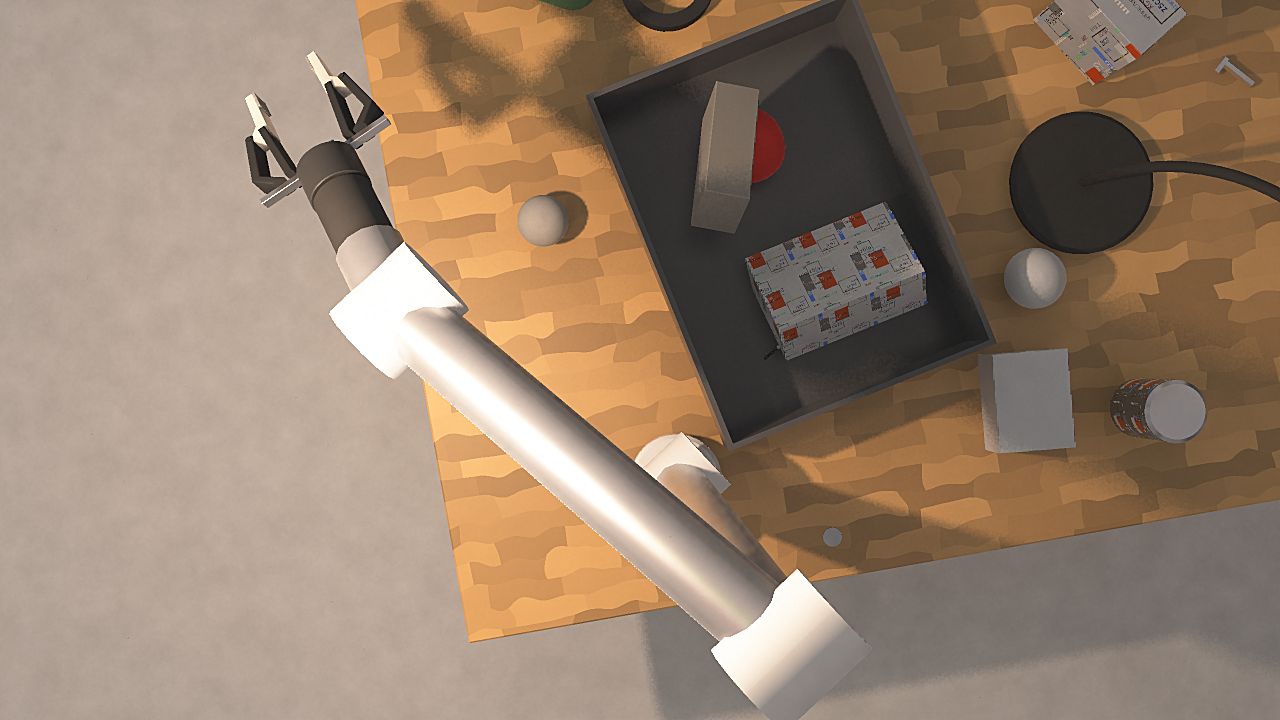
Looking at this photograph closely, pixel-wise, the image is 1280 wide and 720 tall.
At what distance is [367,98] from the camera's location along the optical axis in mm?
1286

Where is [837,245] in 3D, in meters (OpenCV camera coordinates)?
(0.212, -0.123, 1.577)

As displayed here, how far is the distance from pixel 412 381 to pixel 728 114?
36.58 inches

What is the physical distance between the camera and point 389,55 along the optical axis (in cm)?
165.0

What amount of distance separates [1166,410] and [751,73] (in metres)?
0.58

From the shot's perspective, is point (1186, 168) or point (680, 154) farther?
point (680, 154)

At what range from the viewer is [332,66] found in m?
2.25

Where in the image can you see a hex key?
(1233, 71)

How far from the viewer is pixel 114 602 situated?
2255 millimetres

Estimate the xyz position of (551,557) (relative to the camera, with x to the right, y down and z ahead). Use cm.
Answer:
(-9.9, 22.2, 165.0)

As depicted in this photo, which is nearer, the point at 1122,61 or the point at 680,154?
the point at 1122,61

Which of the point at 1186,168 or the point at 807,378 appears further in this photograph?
the point at 807,378

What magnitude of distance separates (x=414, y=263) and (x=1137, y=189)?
2.871 ft

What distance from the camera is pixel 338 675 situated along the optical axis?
2255 mm

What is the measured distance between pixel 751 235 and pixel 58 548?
126.0cm

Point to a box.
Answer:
[837,280]

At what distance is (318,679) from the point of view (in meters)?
2.25

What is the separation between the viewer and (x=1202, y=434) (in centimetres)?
165.0

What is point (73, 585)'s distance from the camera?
2255 millimetres
